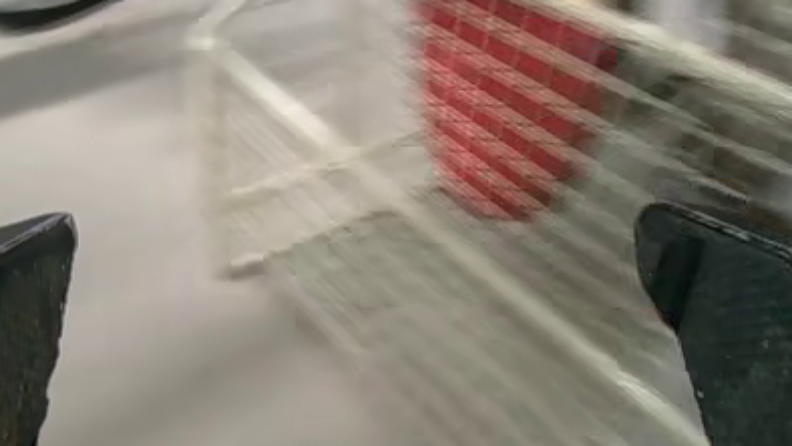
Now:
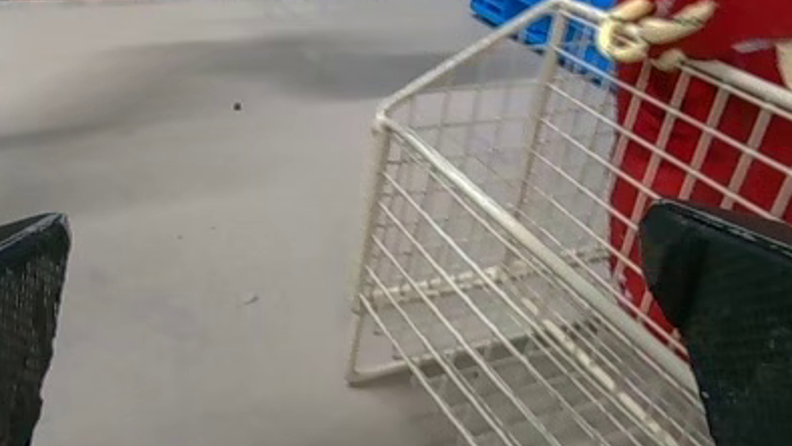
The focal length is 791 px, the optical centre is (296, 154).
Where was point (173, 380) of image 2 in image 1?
hidden
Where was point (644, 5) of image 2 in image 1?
out of view
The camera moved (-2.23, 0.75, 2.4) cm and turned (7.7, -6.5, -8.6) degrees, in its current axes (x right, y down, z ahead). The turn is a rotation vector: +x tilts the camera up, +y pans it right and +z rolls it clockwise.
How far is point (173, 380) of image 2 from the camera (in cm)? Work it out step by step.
Same point in image 1: hidden, so can't triangulate
Estimated depth ~ 28.0 cm
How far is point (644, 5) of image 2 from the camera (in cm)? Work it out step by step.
Same point in image 1: out of view, so can't triangulate
Estimated depth ~ 22.0 cm
